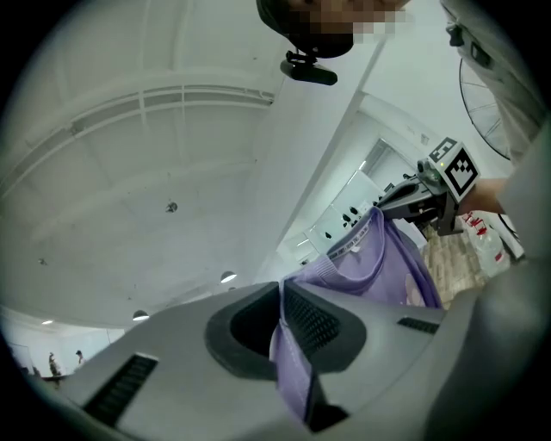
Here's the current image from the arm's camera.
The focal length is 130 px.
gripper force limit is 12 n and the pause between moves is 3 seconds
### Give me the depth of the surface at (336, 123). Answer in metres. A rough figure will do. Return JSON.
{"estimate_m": 1.1}

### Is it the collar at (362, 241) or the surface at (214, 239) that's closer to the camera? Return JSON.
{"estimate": "collar at (362, 241)"}

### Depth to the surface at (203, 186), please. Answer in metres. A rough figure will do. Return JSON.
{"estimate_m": 2.4}

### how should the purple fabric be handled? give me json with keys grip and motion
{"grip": "gentle but firm, pinching the edge", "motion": "slow and smooth, without stretching it"}

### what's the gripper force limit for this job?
the gripper force limit is 12 n.

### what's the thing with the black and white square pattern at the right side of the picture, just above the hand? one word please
marker

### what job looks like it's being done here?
someone is using two grippers to hold up and handle a piece of clothing, maybe to fold or hang it.

